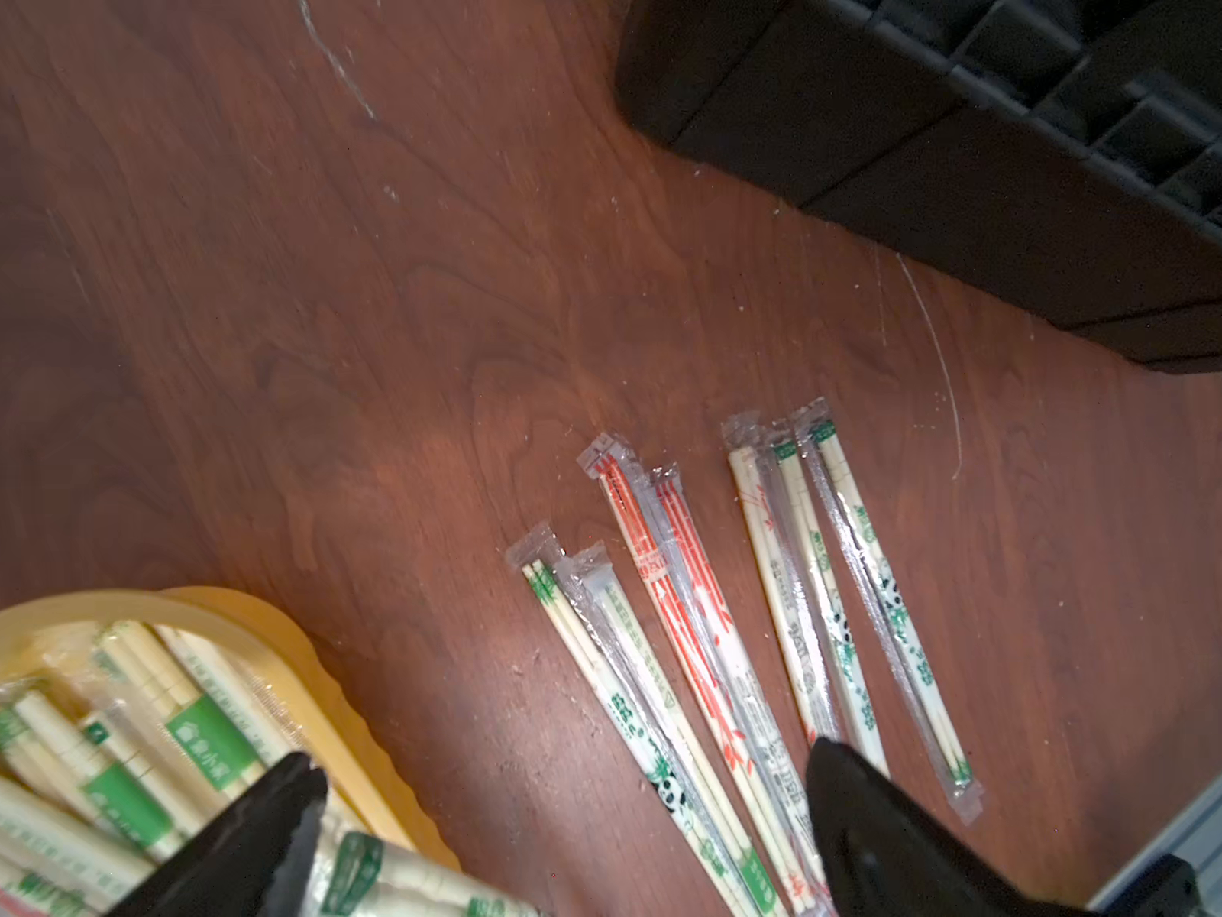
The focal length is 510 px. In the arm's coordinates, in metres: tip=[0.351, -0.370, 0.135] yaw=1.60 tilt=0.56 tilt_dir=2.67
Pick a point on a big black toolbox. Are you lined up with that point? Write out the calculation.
Big black toolbox: at (1000, 159)
Going straight down, the gripper lands at: (492, 605)
Gap right in the picture ≈ 0.150 m
Gap up in the picture ≈ 0.143 m
Picture right, in the arm's axes = (cos(yaw), sin(yaw)) = (cos(1.60), sin(1.60)) = (-0.029, 1.000)
Picture up, in the arm's axes = (-sin(yaw), cos(yaw)) = (-1.000, -0.029)
Move = gap right × picture right + gap up × picture up = 0.150 × (-0.029, 1.000) + 0.143 × (-1.000, -0.029) = (-0.147, 0.146) m
New position = tip + move = (0.351, -0.370) + (-0.147, 0.146) = (0.204, -0.224) m
Length of the move = √((-0.147)² + 0.146²) = 0.207 m
Lined up (within 0.02 m)? 0.207 ≥ 0.02, so no
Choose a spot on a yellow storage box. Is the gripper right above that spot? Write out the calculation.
Yellow storage box: at (294, 636)
Going straight down, the gripper lands at: (492, 605)
Gap right in the picture ≈ -0.069 m
Gap up in the picture ≈ -0.003 m
Picture right, in the arm's axes = (cos(yaw), sin(yaw)) = (cos(1.60), sin(1.60)) = (-0.029, 1.000)
Picture up, in the arm's axes = (-sin(yaw), cos(yaw)) = (-1.000, -0.029)
Move = gap right × picture right + gap up × picture up = -0.069 × (-0.029, 1.000) + (-0.003) × (-1.000, -0.029) = (0.005, -0.069) m
New position = tip + move = (0.351, -0.370) + (0.005, -0.069) = (0.356, -0.439) m
Length of the move = √(0.005² + (-0.069)²) = 0.069 m
Lined up (within 0.02 m)? 0.069 ≥ 0.02, so no
